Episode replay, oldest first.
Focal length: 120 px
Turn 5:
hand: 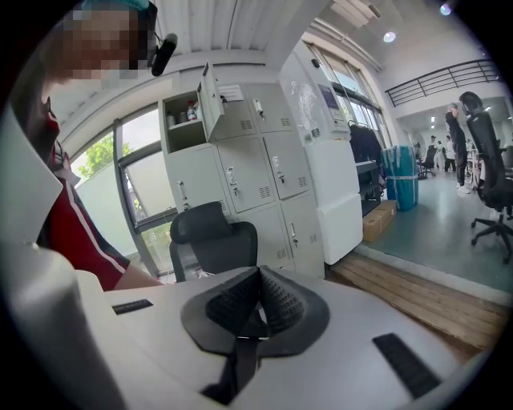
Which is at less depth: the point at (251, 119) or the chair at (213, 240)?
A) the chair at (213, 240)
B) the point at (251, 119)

A)

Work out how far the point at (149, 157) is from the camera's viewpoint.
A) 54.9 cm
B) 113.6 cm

B)

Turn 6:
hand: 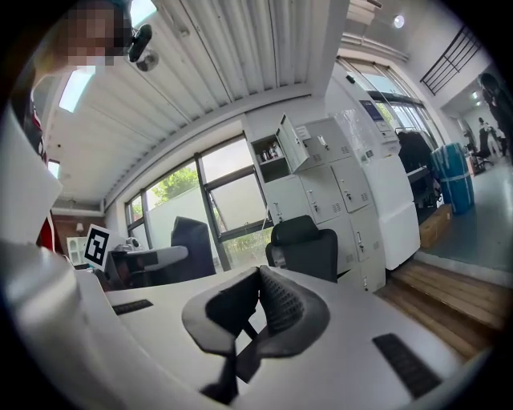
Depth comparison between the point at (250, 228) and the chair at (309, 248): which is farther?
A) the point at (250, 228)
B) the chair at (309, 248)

A)

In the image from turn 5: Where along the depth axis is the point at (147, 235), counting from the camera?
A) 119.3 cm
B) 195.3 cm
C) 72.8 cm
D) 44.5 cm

A)

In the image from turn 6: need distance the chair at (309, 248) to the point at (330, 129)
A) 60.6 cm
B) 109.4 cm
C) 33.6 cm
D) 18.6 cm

B)

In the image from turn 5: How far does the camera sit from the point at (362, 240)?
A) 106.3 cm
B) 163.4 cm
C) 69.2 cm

A)

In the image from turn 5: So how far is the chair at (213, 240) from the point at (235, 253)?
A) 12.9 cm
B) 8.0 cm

A)

